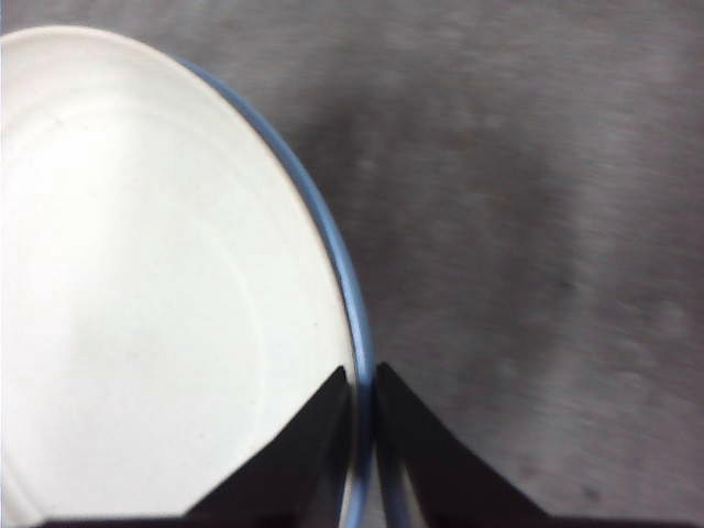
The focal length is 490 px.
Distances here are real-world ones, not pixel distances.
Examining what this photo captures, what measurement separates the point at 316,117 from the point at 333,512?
241 millimetres

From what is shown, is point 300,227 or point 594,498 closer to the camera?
point 300,227

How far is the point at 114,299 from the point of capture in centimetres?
16.7

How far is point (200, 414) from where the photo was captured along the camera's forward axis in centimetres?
15.7

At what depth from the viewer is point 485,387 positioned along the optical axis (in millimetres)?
216

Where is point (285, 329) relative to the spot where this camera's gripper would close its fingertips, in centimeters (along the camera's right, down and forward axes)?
(-2.3, -1.0, 2.2)

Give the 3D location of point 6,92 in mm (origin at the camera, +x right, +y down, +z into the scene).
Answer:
(-116, -56, 162)

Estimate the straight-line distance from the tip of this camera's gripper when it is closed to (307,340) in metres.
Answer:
0.026

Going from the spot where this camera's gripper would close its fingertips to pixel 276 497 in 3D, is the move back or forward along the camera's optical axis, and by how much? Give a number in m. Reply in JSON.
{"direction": "back", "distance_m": 0.053}

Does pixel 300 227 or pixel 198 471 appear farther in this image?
pixel 198 471

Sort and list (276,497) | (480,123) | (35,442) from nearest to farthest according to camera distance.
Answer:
1. (276,497)
2. (35,442)
3. (480,123)

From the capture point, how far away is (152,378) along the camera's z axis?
0.164m

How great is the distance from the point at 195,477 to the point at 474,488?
0.389 ft

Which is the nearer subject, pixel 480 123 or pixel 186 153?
pixel 186 153

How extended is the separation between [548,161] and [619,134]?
0.031 meters

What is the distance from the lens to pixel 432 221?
246 millimetres

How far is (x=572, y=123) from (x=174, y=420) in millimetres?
207

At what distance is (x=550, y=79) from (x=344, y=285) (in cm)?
17.9

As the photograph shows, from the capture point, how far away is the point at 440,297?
23.5 cm

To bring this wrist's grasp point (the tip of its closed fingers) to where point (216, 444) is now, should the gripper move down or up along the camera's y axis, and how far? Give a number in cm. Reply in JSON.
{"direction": "down", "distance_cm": 2.8}

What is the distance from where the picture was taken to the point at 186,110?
146 millimetres

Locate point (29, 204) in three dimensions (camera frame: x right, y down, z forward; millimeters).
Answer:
(-117, -21, 176)

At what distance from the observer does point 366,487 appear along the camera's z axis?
0.116 metres

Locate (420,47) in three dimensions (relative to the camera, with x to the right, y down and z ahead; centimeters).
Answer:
(3.3, -11.9, 27.6)

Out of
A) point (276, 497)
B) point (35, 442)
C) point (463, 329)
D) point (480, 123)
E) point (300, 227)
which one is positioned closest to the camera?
point (276, 497)

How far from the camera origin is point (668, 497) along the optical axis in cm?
18.1

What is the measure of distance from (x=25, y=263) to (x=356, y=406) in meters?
0.141
